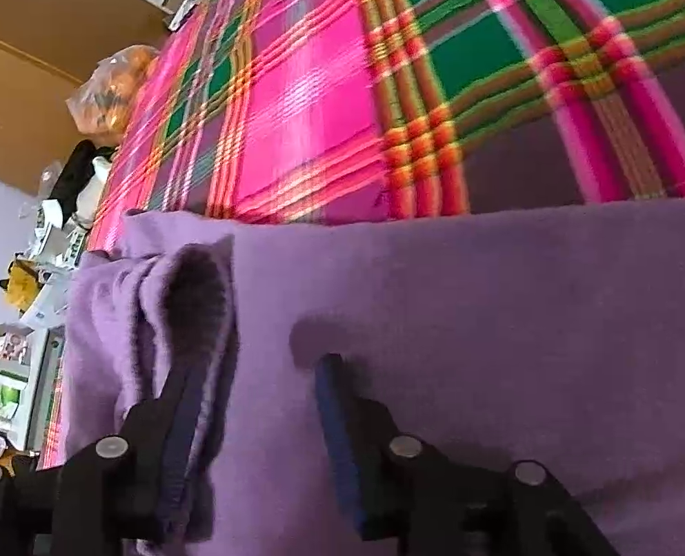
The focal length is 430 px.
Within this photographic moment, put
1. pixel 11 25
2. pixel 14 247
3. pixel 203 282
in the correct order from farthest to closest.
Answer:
pixel 14 247
pixel 11 25
pixel 203 282

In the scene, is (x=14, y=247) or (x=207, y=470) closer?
(x=207, y=470)

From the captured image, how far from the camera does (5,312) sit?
1306 millimetres

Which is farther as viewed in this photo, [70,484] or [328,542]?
[328,542]

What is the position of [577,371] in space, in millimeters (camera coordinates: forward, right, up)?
(84, 54, -21)

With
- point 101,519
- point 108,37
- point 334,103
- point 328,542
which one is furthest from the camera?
point 108,37

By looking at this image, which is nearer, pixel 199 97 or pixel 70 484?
pixel 70 484

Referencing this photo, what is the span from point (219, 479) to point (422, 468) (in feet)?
0.32

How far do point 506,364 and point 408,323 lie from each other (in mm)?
32

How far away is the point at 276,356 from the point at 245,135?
0.15 m

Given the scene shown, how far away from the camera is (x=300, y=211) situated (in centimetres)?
18.1

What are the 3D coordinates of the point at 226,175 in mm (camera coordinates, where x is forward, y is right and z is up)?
(242, -68, 62)

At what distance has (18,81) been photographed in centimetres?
89.7

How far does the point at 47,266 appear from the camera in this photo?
847 mm

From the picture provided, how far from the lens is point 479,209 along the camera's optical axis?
4.78 inches

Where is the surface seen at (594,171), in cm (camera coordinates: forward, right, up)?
(9.8, 7.0, 2.7)

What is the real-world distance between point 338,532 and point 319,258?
88 millimetres

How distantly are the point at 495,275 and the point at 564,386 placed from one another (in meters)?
0.03

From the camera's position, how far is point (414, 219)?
12.8 centimetres

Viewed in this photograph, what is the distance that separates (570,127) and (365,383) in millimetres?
96

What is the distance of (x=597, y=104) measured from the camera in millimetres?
101

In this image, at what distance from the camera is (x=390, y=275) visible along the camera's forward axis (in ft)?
0.41

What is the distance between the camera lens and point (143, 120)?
45.3 cm
